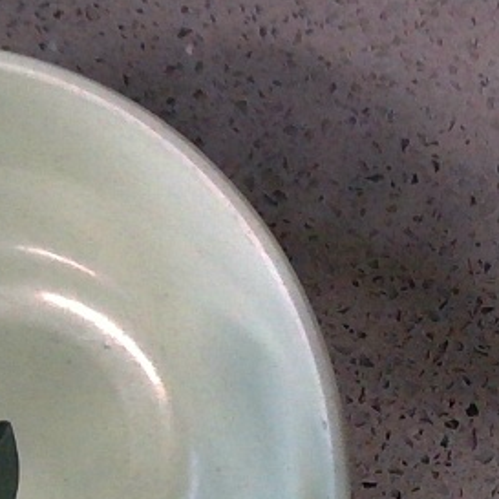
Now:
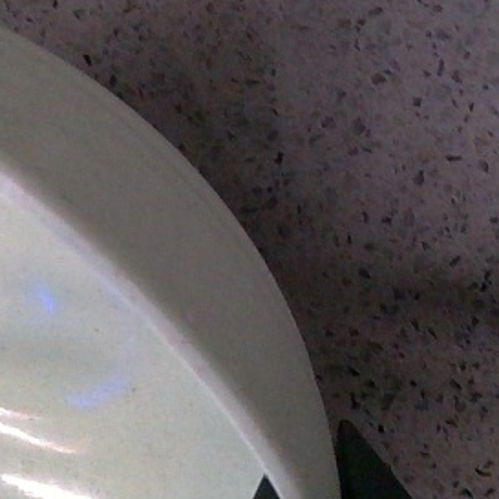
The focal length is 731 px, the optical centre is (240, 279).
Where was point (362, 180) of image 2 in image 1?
out of view
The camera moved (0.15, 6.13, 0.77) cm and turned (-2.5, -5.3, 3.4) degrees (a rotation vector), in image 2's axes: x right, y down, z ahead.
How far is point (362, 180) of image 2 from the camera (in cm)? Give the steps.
In image 1: out of view, so can't triangulate
Depth by eye ≈ 14.6 cm
